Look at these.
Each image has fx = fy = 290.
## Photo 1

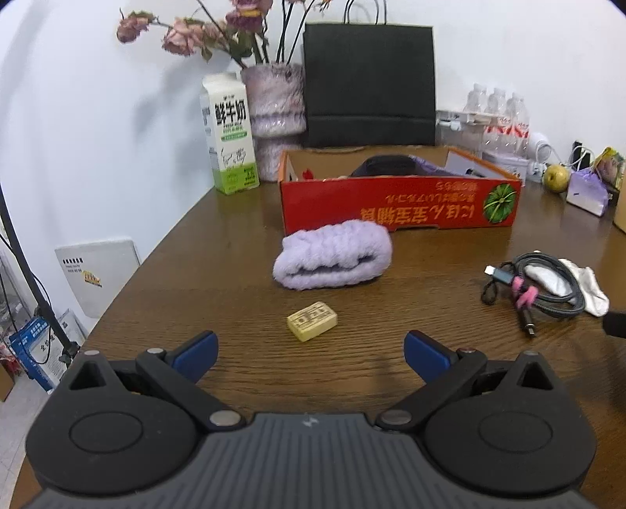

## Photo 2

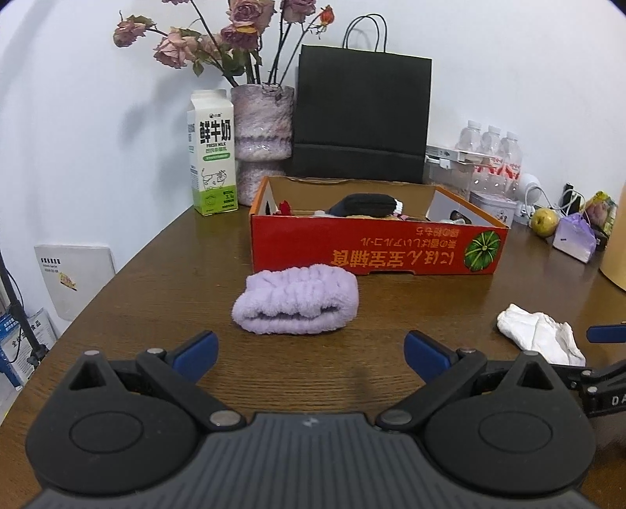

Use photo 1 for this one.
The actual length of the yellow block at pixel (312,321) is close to 35 mm.
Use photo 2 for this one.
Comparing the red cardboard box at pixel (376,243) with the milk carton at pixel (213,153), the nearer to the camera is the red cardboard box.
